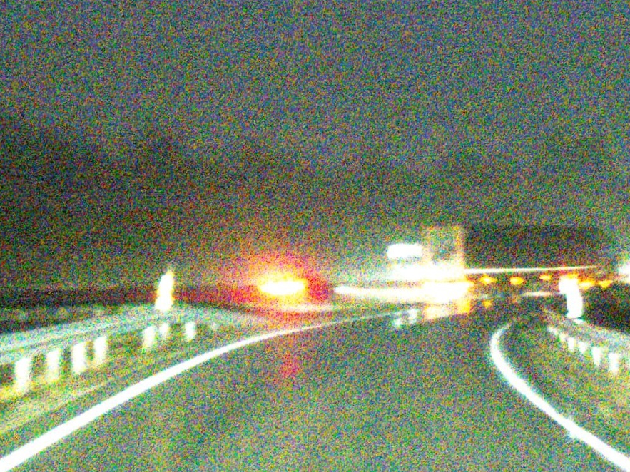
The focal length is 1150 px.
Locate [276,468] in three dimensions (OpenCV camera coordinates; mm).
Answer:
(-294, 1708, 8855)

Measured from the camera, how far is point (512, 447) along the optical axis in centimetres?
976

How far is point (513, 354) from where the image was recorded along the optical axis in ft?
65.8

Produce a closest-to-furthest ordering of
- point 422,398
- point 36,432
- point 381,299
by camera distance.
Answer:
point 36,432 < point 422,398 < point 381,299

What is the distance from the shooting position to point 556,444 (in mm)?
10256

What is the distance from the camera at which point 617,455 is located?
9.82 metres

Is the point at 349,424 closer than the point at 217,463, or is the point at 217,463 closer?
the point at 217,463

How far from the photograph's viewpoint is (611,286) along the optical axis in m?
19.9

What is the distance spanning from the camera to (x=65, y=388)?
14.1m

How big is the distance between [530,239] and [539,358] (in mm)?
48881

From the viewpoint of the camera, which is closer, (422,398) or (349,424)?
(349,424)

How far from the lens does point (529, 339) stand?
75.4 feet

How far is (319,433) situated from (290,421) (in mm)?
945

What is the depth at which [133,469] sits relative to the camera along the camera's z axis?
8.56 m

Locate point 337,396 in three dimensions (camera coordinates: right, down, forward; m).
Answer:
(0.27, 1.84, 13.75)

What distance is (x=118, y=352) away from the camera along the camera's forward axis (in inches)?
803

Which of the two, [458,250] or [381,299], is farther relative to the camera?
[458,250]

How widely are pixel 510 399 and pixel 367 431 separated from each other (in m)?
3.54

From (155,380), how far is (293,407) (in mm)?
3236

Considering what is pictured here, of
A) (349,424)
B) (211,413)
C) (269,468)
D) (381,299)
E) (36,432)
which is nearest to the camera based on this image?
(269,468)

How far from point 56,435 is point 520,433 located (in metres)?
4.28

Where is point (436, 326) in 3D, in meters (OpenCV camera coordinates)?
(6.58, 4.70, 62.33)

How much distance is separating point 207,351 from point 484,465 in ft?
36.7
